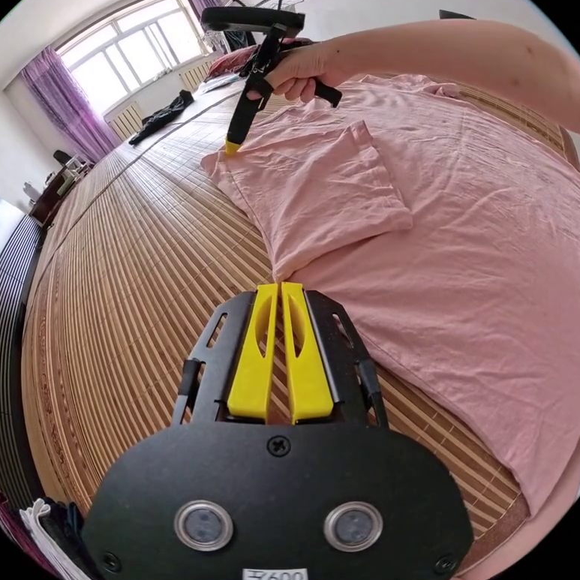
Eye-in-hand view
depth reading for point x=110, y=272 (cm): 32.1
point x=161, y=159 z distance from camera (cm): 49.2
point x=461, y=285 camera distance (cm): 17.8
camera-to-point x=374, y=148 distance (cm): 28.5
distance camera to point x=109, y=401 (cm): 20.4
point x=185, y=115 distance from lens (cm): 70.0
